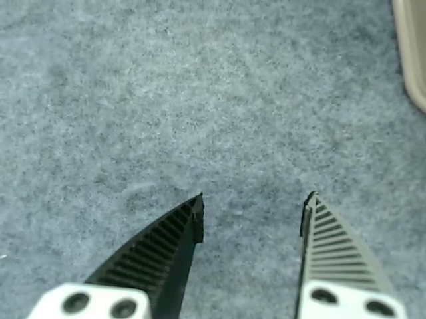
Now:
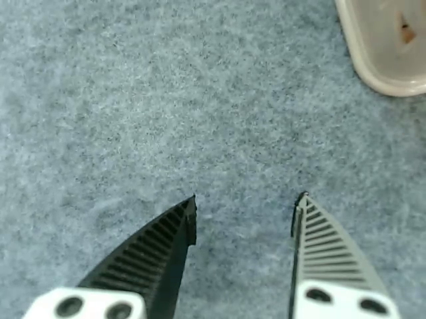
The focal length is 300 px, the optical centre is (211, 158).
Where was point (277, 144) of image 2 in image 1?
[317, 151]
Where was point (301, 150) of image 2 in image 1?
[340, 160]
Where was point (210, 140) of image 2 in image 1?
[250, 138]
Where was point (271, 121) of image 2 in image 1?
[313, 128]
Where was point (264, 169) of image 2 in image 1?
[300, 173]
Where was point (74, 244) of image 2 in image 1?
[102, 221]
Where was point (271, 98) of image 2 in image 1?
[317, 105]
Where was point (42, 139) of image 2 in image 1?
[82, 114]
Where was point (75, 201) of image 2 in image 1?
[108, 180]
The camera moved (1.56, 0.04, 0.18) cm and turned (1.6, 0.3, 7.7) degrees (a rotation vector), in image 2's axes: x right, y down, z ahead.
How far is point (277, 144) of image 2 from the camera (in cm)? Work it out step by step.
In image 1: (317, 151)
Lens distortion: small
Corrected for the turn = (317, 151) rotated by (-1.6, -0.3, -7.7) degrees = (314, 145)
Shift in x = 314 - 277 = 37 px
Pixels from centre = 314 - 211 = 103 px
Depth = (focal length * move right - pixels from centre * move ahead) / shift = (300 * 1.56 - 103 * 0.18) / 37 = (468 - 18.54) / 37 = 449.46 / 37 = 12.1 cm
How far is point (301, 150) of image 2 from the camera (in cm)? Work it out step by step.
In image 1: (340, 160)
Lens distortion: small
Corrected for the turn = (340, 160) rotated by (-1.6, -0.3, -7.7) degrees = (338, 151)
Shift in x = 338 - 301 = 37 px
Pixels from centre = 338 - 211 = 127 px
Depth = (focal length * move right - pixels from centre * move ahead) / shift = (300 * 1.56 - 127 * 0.18) / 37 = (468 - 22.86) / 37 = 445.14 / 37 = 12.0 cm
